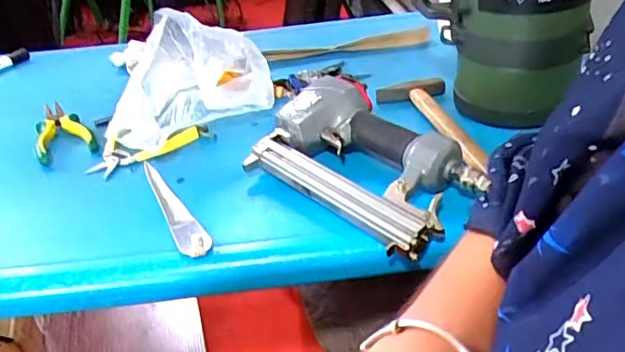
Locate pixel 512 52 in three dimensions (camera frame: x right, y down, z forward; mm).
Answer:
(220, -135, 576)

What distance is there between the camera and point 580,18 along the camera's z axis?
0.56 metres

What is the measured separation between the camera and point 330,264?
1.574 feet

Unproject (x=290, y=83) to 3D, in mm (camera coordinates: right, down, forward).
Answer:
(-31, -133, 757)

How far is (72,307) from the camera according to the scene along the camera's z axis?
478mm

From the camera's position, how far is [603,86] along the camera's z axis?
0.22 meters

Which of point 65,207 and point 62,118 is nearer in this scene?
point 65,207

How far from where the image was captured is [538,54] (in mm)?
575

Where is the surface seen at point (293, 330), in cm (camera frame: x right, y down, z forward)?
(-3.7, 29.9, 101.6)

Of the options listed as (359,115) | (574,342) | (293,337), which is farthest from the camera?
(293,337)

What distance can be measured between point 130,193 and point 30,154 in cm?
17.3

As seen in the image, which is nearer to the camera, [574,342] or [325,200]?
[574,342]

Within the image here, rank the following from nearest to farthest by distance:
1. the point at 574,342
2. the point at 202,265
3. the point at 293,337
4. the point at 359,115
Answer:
the point at 574,342 < the point at 202,265 < the point at 359,115 < the point at 293,337

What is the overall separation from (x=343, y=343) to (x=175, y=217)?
407mm

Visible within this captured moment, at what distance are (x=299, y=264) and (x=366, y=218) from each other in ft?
0.24

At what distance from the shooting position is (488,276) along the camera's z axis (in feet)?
0.97

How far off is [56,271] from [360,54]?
561mm

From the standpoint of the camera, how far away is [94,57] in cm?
92.6

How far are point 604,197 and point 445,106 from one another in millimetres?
523

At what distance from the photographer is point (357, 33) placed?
0.97 metres

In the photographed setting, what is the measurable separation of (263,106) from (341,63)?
0.21 m

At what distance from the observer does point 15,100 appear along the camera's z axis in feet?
2.57

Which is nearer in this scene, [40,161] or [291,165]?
[291,165]
